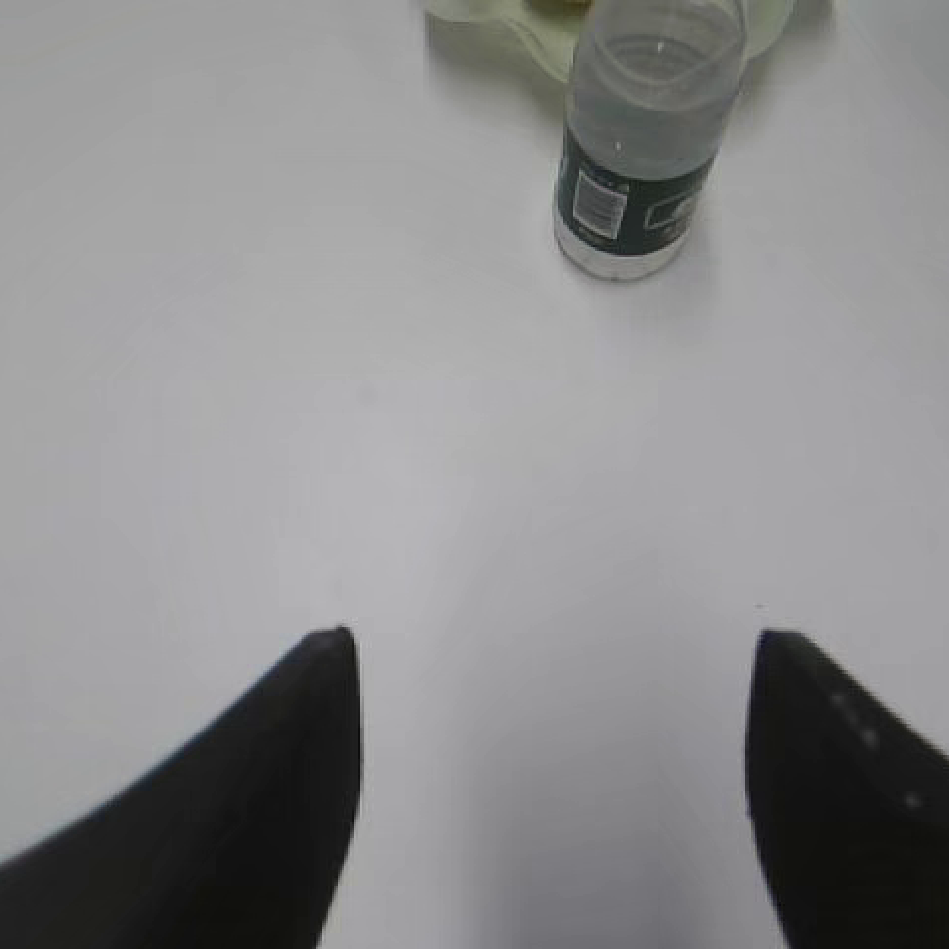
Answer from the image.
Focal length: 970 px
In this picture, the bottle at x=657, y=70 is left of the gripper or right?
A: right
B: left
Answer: A
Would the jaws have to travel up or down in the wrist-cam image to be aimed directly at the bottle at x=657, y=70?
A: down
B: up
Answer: B
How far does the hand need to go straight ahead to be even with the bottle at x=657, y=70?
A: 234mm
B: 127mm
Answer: A
